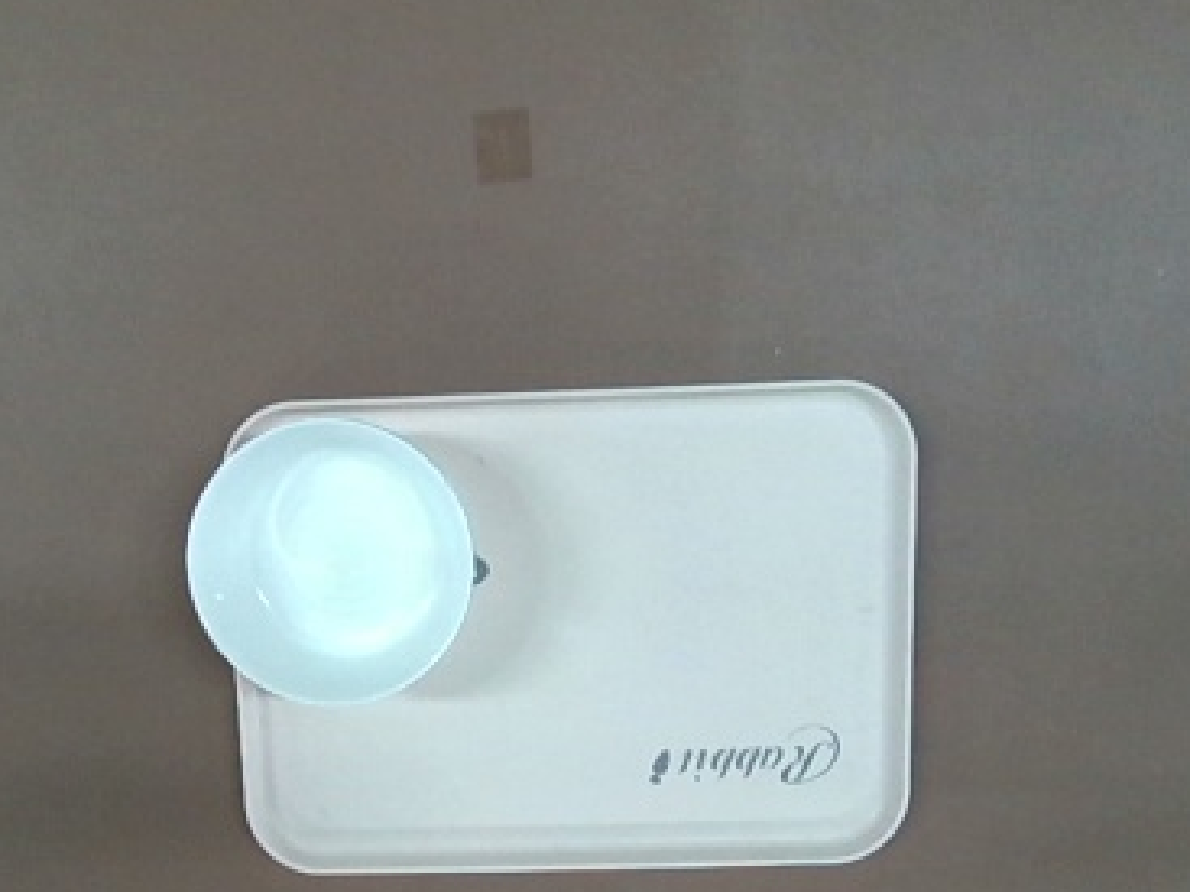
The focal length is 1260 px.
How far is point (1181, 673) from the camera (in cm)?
56.3
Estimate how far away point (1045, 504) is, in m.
0.554
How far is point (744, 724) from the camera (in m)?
0.577
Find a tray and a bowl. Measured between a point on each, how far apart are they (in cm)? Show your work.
Tray: pixel (692, 637), depth ≈ 57.2 cm
Bowl: pixel (332, 562), depth ≈ 55.9 cm
Gap across the image ≈ 16.6 cm
Depth gap = 57.2 - 55.9 = 1.3 cm
Total distance = √(gap across the image² + depth gap²) = √(16.6² + 1.3²) = 16.7 cm
